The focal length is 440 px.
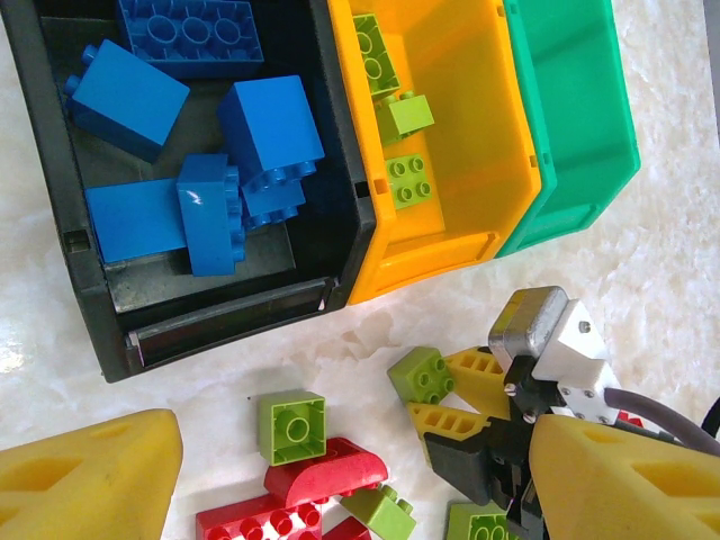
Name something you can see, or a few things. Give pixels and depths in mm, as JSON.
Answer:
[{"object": "orange-yellow bin", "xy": [473, 242], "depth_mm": 280}, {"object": "black bin", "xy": [349, 214], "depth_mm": 202}]

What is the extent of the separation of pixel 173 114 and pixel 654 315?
50.7 cm

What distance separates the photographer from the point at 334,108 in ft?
0.632

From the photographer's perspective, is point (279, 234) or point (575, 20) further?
point (575, 20)

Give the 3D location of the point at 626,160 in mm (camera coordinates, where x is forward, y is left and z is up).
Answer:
(317, -198, 82)

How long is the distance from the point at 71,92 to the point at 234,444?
0.187 metres

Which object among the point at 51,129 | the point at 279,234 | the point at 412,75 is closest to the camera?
the point at 51,129

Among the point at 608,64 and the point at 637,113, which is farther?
the point at 637,113

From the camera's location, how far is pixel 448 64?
0.930 ft

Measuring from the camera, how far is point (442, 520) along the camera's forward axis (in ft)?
1.026

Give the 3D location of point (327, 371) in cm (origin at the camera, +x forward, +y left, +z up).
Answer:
(27.3, 1.5, -6.0)

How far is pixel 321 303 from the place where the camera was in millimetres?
229

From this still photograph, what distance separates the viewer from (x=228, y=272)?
210 millimetres

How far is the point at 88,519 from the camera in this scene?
0.063m

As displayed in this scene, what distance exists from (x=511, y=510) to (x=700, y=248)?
496 millimetres

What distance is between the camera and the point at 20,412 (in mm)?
195

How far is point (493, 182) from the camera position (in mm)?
276

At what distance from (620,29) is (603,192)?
26.2 cm
